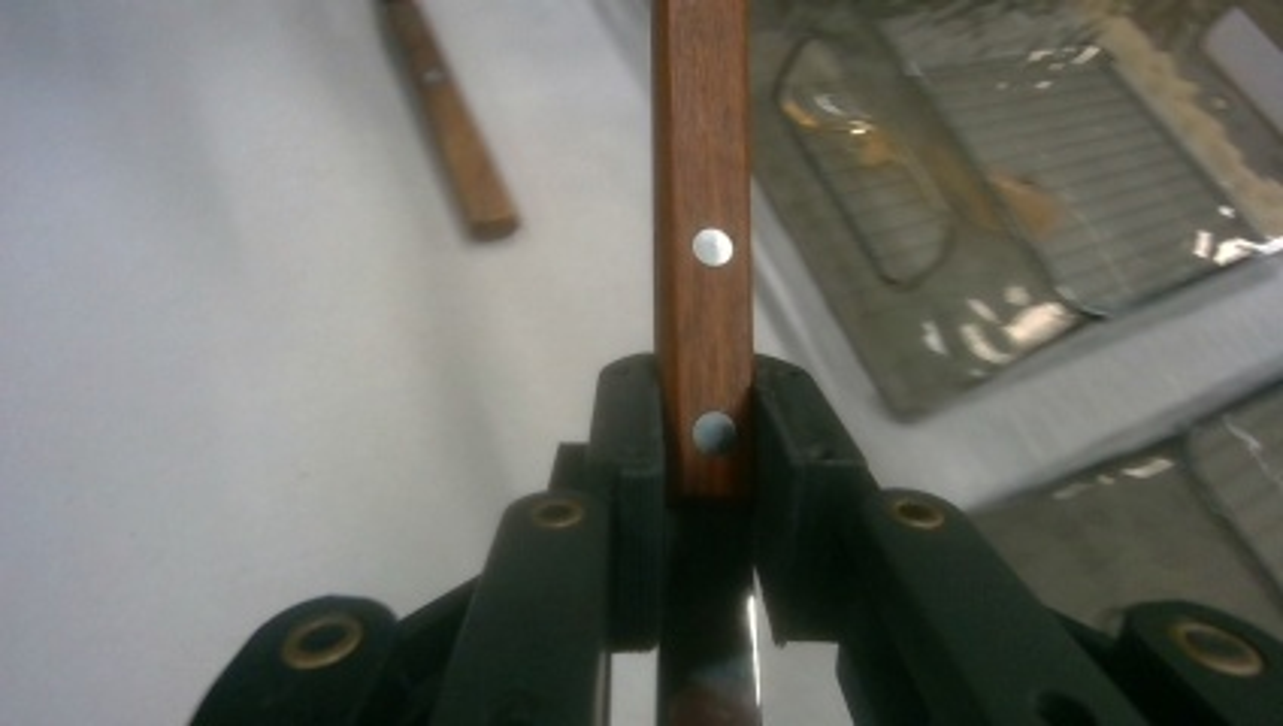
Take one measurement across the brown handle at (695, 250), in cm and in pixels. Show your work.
Actual span ≈ 1.1 cm
Edge pixels: (658, 251), (749, 250)
Span in pixels = √((749 − 658)² + (251 − 250)²) = 91 px
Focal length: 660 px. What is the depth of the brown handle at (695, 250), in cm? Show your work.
Depth = focal length × actual span ÷ span in pixels = 660 × 1.1 ÷ 91 = 8.0 cm
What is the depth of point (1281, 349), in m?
0.284
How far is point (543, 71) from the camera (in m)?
0.249
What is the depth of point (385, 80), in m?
0.228
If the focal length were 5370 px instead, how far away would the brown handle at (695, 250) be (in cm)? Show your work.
Depth = focal length × actual span ÷ span in pixels = 5370 × 1.1 ÷ 91 = 64.9 cm
